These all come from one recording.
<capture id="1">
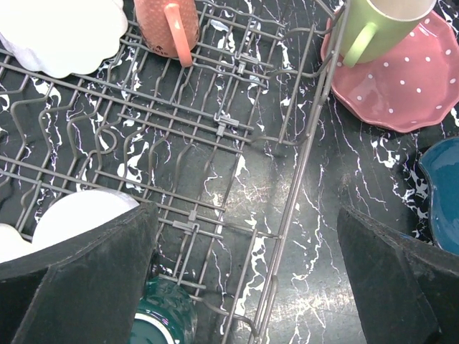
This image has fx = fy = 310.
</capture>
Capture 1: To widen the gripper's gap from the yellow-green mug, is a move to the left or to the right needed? Left
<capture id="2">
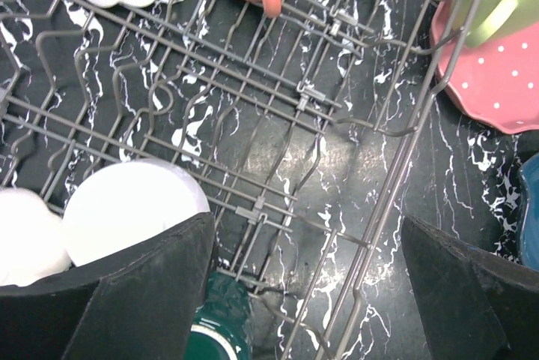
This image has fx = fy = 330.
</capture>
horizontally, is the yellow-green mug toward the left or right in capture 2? Right
